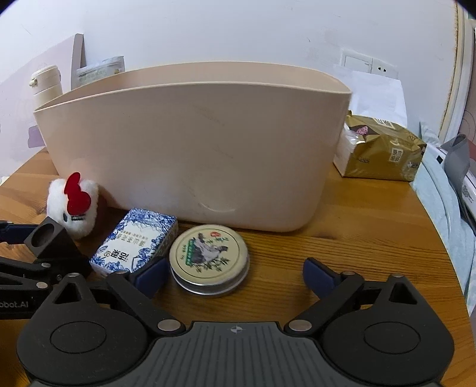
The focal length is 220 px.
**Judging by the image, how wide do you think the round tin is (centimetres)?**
around 5.1 centimetres

